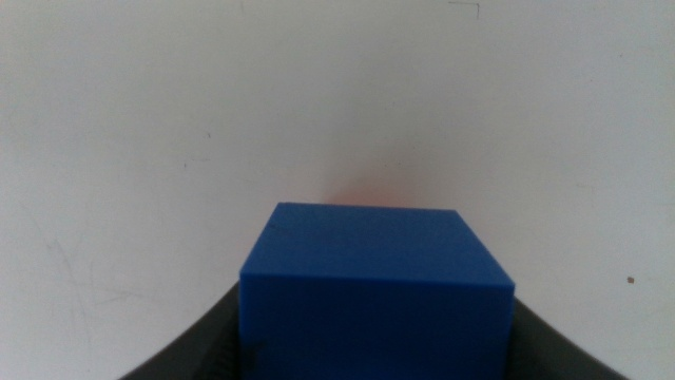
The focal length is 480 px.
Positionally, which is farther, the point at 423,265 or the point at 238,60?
the point at 238,60

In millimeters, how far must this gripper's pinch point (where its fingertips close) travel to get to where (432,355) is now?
22

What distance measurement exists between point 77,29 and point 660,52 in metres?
0.27

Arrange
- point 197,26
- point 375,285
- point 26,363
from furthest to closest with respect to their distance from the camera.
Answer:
1. point 26,363
2. point 197,26
3. point 375,285

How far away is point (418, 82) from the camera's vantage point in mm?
227

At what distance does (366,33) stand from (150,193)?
131 millimetres

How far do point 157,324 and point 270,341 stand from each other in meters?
0.17

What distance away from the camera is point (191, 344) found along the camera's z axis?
8.5cm

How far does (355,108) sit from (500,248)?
0.321 feet

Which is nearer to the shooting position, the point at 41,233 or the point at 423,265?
the point at 423,265

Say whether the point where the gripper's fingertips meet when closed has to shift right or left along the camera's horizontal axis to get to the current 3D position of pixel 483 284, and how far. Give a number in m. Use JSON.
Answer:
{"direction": "right", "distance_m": 0.023}

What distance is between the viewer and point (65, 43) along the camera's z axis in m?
0.23

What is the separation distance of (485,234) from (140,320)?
0.18 m

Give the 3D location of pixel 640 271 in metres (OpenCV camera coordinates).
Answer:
(0.146, 0.040, 0.230)

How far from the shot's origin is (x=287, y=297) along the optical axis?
0.10 metres

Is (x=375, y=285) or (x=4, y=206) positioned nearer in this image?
(x=375, y=285)

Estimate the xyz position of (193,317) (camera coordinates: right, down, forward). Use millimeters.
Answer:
(-73, 65, 242)

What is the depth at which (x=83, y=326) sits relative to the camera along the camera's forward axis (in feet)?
0.81

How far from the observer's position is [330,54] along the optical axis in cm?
22.7

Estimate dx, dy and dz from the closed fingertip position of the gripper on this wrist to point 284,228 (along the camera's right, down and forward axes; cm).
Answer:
(-2.2, -2.0, 2.3)

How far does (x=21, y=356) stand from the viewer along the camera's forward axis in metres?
0.25

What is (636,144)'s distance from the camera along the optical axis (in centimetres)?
22.5

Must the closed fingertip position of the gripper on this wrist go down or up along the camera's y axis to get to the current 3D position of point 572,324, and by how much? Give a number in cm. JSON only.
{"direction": "down", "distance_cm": 3.5}

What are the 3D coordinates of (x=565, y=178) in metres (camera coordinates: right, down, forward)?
(0.109, -0.005, 0.228)

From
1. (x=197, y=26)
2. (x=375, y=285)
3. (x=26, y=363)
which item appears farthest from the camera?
(x=26, y=363)

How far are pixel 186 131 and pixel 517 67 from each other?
0.16 m

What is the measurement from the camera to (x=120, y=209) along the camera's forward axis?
237mm
